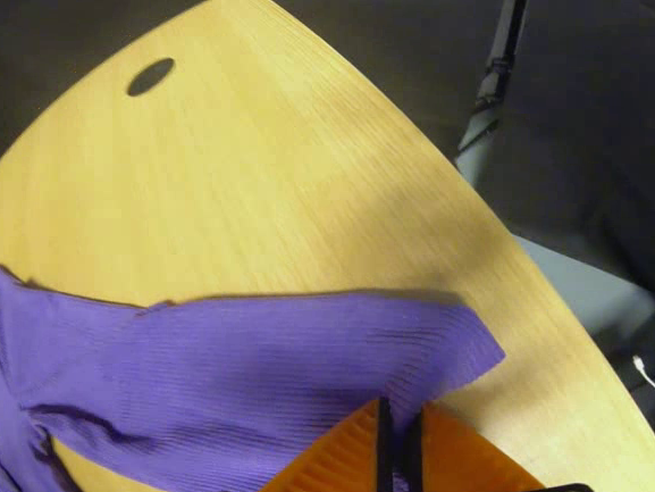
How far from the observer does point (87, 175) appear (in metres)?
0.252

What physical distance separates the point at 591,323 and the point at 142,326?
1.082 metres

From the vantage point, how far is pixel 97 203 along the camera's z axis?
9.27 inches

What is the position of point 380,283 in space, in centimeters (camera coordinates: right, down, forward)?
(2.4, 1.9, 16.5)

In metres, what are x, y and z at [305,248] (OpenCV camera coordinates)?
(-0.011, 0.001, 0.180)

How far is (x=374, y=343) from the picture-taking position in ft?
0.486

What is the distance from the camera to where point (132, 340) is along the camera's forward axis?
18.1 cm

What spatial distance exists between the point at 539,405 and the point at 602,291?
1.001m

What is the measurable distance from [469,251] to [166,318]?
15.9 centimetres

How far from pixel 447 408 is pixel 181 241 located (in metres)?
0.172

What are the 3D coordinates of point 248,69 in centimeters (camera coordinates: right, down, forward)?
(-6.6, -15.2, 24.8)

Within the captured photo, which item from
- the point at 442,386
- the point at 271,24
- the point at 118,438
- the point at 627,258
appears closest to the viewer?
the point at 442,386

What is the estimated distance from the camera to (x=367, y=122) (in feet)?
0.659

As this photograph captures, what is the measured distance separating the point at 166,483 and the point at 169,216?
17.5cm

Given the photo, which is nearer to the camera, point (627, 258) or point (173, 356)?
point (173, 356)

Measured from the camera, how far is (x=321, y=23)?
0.447 meters

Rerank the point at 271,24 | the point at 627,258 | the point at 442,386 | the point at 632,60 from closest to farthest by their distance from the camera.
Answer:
the point at 442,386, the point at 271,24, the point at 632,60, the point at 627,258

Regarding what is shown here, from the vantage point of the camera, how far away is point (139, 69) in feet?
0.986

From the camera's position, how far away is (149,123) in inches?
10.01

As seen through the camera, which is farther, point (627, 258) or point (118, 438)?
point (627, 258)

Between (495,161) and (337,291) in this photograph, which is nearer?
(337,291)

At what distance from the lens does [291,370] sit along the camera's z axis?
15.3 centimetres

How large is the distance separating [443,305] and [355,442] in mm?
74
